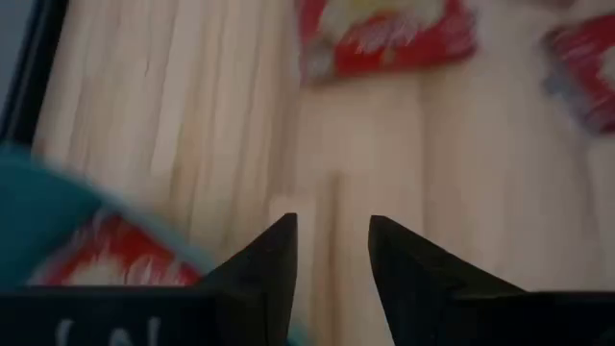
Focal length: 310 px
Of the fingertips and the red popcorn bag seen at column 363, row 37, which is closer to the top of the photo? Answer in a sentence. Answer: The red popcorn bag seen at column 363, row 37 is nearer the top of the photo than the fingertips.
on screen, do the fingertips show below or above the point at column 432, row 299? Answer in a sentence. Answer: The fingertips appear above the point at column 432, row 299 in the camera image.
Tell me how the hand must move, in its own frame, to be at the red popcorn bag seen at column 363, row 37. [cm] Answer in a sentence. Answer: Move 4.0 centimeters right, 7.9 centimeters up and 22.4 centimeters forward.
